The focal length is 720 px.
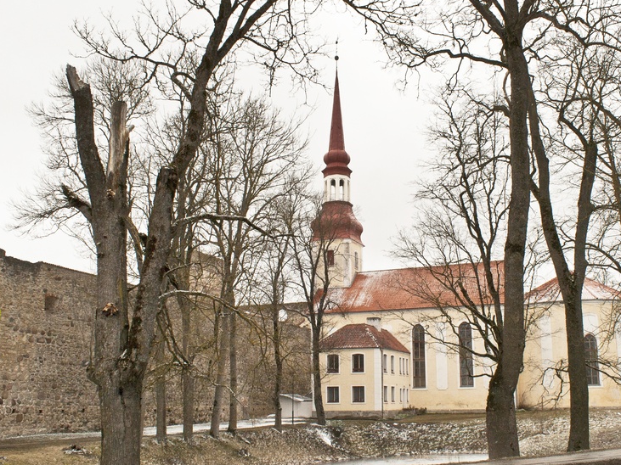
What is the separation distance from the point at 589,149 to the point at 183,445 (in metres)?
14.1

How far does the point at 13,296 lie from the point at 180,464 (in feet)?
25.6

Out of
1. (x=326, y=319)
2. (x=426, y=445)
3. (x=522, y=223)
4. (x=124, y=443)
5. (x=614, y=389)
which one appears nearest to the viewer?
(x=124, y=443)

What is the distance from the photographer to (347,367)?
50149mm

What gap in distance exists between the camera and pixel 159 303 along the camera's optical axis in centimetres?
946

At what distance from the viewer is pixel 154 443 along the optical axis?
67.0ft

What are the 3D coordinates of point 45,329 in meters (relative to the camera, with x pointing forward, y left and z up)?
(24.26, 8.73, -3.22)

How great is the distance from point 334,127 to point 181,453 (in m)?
45.7

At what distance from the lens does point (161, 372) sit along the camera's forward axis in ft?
37.3

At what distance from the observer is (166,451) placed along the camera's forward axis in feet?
66.9

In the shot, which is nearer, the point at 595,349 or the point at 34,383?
the point at 34,383

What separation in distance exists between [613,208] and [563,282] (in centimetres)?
204

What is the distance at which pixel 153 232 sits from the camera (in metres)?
9.51

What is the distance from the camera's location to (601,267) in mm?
16800

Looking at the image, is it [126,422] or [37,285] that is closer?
[126,422]

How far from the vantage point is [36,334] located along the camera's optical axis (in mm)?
23863

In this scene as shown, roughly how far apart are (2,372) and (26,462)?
267 inches

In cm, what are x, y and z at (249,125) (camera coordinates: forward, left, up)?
(2118, 178, 315)

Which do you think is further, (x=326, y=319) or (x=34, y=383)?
(x=326, y=319)

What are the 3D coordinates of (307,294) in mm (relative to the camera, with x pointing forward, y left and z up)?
(34090, 151, -2974)

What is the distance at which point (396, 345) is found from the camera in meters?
52.9

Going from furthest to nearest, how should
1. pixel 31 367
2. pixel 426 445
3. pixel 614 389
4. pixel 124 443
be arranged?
1. pixel 614 389
2. pixel 426 445
3. pixel 31 367
4. pixel 124 443

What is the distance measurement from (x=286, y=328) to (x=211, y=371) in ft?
61.3
